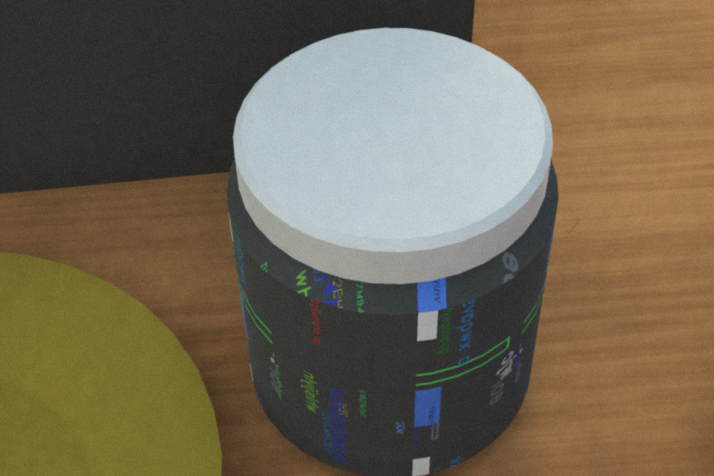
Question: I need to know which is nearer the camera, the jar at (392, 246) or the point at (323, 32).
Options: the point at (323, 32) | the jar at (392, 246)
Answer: the jar at (392, 246)

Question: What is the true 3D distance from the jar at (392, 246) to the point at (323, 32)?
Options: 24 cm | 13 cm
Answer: 13 cm

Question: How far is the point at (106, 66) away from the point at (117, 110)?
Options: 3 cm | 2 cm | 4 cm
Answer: 2 cm

